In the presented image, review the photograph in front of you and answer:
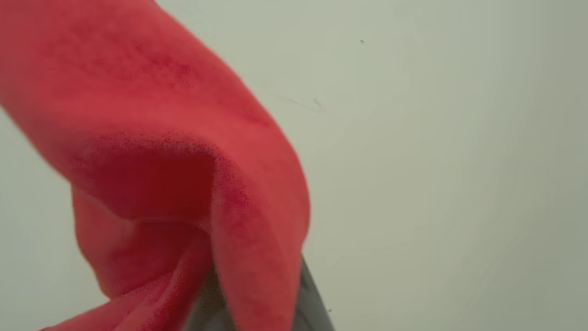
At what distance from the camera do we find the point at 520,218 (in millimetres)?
557

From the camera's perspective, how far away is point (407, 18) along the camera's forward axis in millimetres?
503

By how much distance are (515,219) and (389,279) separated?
194mm

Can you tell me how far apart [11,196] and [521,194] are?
0.672 meters

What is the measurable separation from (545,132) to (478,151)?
0.095m

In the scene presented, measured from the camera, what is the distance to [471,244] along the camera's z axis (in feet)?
1.800

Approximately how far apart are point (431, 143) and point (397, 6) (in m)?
0.171

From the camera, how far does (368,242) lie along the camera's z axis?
0.540 meters

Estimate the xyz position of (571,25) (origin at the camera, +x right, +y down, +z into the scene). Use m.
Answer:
(0.352, -0.176, 0.526)

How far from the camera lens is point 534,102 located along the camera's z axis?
1.749 feet

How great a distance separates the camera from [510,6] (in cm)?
51.5

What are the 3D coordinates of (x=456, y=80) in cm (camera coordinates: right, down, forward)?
(20.4, -10.5, 51.7)

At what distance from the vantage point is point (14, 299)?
1.524 feet

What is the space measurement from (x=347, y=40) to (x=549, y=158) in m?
0.319

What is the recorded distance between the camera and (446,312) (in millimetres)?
563

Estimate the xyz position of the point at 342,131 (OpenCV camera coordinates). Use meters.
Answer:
(0.063, -0.042, 0.517)

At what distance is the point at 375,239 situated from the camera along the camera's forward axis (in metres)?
0.539
